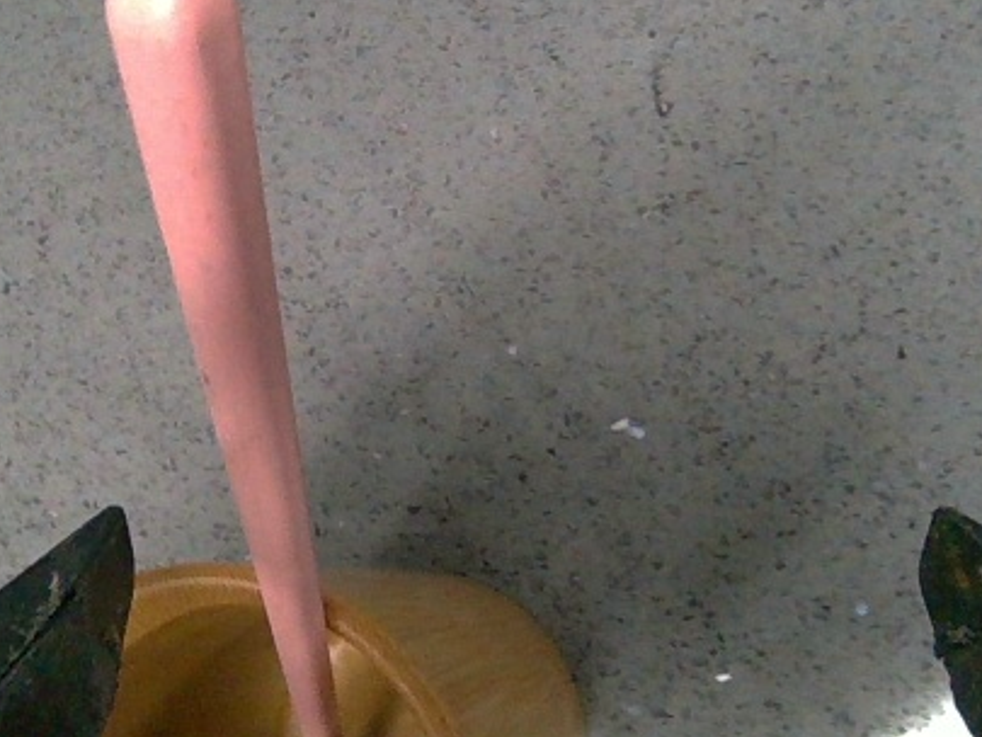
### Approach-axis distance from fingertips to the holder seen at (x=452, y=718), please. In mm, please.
6 mm.

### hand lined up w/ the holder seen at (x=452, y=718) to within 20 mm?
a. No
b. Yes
a

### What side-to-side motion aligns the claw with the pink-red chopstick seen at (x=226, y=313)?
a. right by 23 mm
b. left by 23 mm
b

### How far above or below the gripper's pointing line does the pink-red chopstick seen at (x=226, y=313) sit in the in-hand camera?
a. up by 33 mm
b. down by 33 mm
a

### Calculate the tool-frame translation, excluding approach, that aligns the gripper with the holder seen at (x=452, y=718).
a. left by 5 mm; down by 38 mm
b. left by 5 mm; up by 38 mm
a

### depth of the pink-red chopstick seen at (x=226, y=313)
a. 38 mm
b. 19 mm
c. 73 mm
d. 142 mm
c

